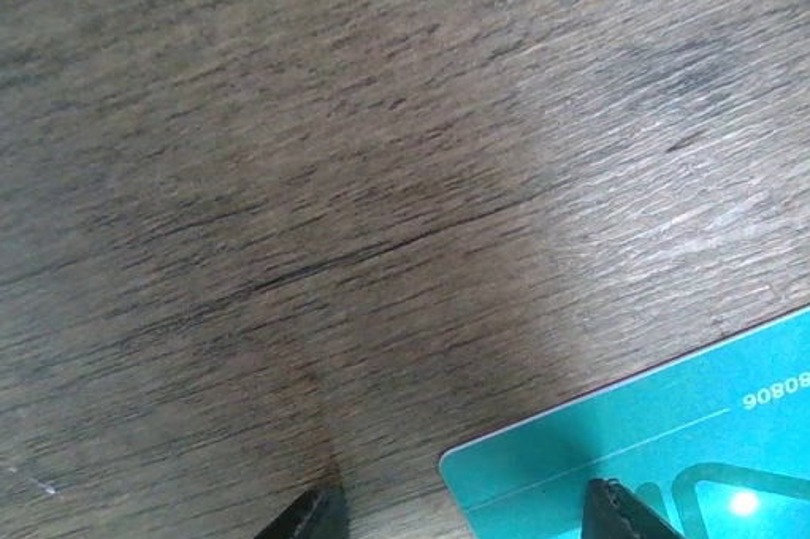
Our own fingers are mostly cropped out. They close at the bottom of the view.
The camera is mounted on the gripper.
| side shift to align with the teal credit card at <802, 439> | 5.4 centimeters to the right |
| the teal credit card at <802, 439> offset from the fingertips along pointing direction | 0.8 centimeters |
